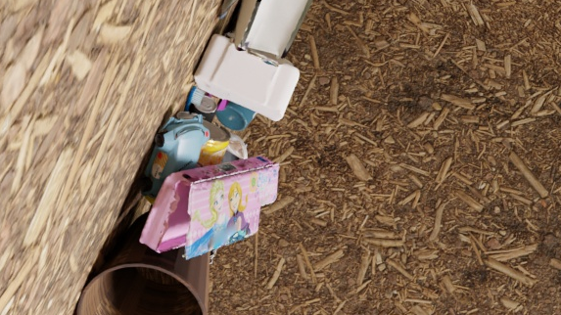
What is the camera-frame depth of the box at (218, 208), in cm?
96.4
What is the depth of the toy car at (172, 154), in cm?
92.2
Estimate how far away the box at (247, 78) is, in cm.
99.3
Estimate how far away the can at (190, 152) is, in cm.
99.8
